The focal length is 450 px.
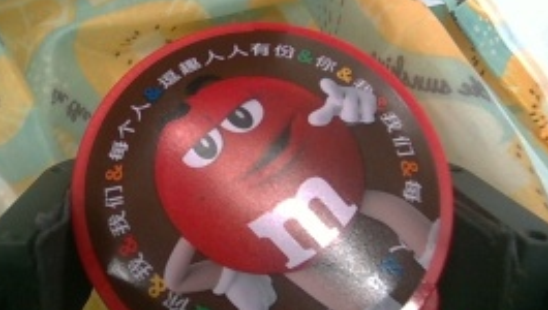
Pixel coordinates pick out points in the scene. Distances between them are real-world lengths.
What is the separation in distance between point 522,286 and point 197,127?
0.052m

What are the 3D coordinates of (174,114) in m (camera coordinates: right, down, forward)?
(-0.015, -0.006, 0.067)

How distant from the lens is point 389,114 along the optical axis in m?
0.070

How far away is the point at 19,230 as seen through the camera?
6.1 cm

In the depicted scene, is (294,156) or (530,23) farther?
(530,23)

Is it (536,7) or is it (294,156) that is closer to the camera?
(294,156)

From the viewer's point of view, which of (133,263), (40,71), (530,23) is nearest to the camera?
(133,263)

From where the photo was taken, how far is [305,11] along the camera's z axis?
0.423 ft

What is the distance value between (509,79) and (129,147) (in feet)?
0.417

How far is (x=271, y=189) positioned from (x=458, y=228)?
1.39 inches

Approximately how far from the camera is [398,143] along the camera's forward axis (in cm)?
6.8

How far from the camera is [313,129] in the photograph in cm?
6.7

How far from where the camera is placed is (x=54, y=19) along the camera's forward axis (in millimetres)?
129

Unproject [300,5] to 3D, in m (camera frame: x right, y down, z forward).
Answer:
(0.007, -0.042, 0.130)

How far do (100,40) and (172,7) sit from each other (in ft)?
0.076

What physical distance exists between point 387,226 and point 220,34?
0.129 ft

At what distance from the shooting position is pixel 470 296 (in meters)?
0.077

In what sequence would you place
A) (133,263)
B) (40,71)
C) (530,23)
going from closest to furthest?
(133,263) < (40,71) < (530,23)

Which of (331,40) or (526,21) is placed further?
(526,21)

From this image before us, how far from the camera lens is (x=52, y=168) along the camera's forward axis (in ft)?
0.264

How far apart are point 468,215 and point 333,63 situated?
0.033m

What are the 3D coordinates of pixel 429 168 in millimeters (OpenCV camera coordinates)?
(22, 2, 68)

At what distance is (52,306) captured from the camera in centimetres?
6.4
